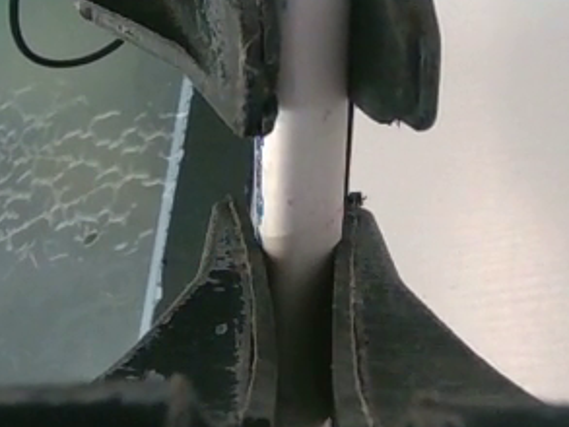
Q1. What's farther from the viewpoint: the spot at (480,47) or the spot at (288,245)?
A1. In terms of distance to the camera, between the spot at (480,47) and the spot at (288,245) the larger belongs to the spot at (480,47).

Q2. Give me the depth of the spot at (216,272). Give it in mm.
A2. Looking through the camera, the spot at (216,272) is about 106 mm away.

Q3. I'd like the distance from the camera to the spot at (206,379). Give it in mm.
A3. Relative to the camera, the spot at (206,379) sits at a depth of 79 mm.

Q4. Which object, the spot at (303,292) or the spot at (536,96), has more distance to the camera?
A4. Of the spot at (303,292) and the spot at (536,96), the one with the larger depth is the spot at (536,96).

